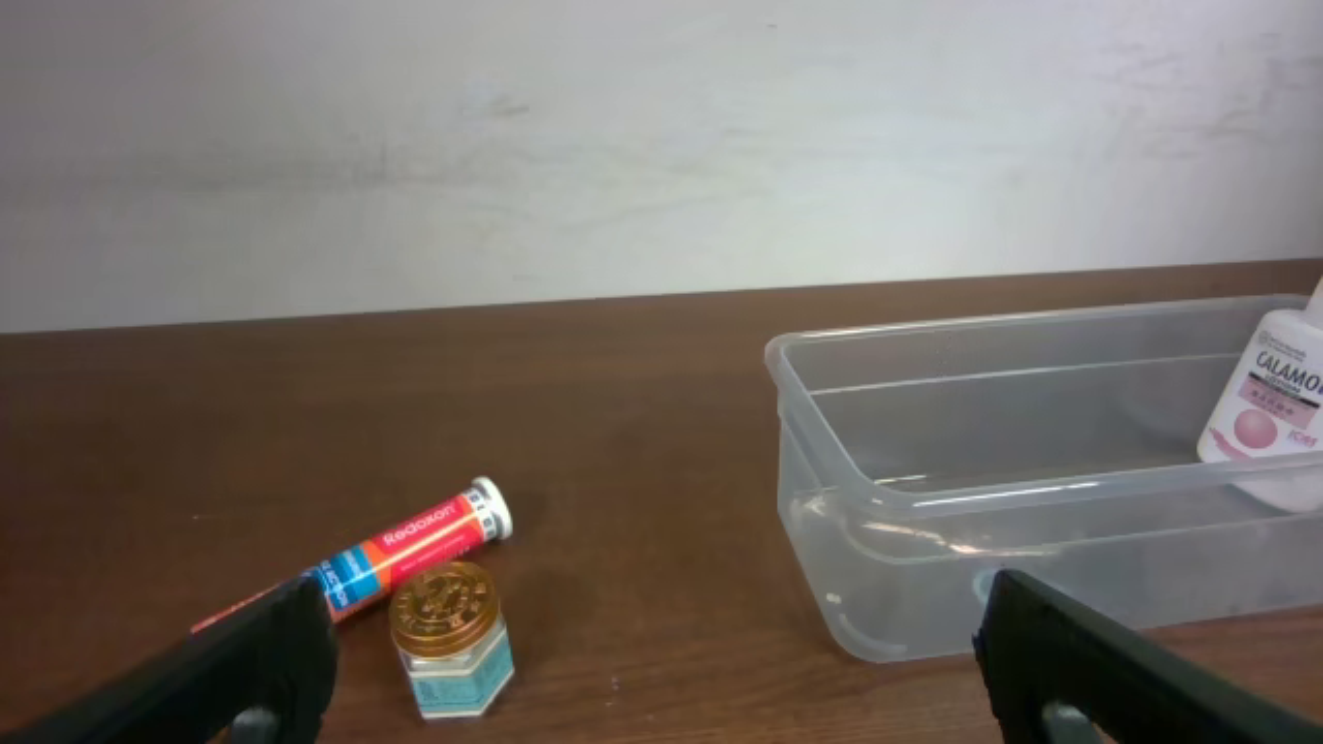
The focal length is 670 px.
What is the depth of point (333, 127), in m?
0.529
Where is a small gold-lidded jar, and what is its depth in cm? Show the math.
Location: (447, 627)
Opposite edges: (402, 659), (502, 626)
Size in the image = √((502 − 402)² + (659 − 626)²) = 105 px
Real size ≈ 3.7 cm
Depth = focal length × real size ÷ size in the image = 670 × 3.7 ÷ 105 = 23.6 cm
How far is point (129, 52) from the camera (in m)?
0.488
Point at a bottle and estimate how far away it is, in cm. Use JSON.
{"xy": [1266, 422], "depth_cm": 34.0}
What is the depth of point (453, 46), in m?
0.511
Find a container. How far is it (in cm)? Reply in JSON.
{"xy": [989, 435], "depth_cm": 37.5}
